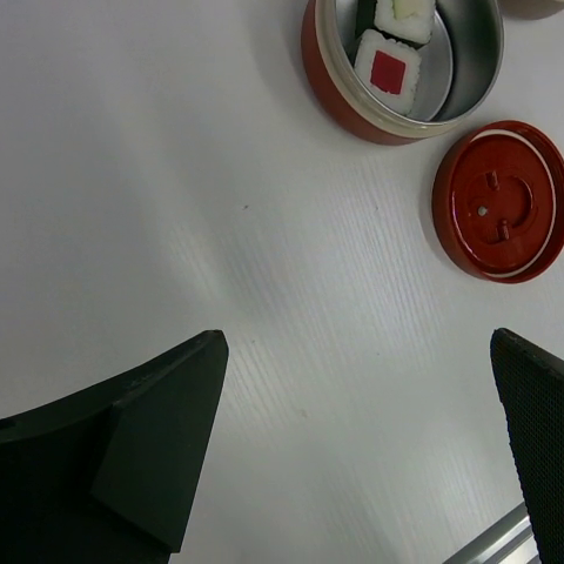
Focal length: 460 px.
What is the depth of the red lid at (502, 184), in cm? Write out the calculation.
Actual size ≈ 11.5 cm
Edges: (502, 122), (502, 281)
Size in pixels = 281 − 122 = 159 px
Distance = focal length × actual size / size in pixels = 460 × 11.5 / 159 = 33.3 cm
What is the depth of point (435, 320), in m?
0.331
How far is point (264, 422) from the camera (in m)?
0.286
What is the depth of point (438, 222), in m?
0.319
